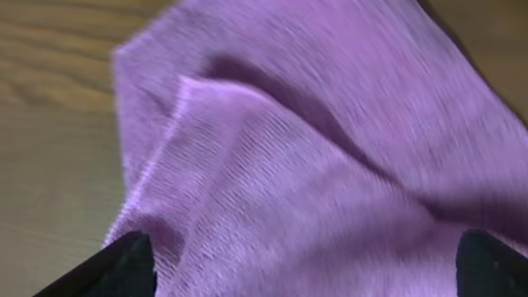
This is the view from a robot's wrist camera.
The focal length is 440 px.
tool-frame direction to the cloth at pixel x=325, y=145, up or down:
down
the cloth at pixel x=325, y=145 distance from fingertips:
13.2 centimeters
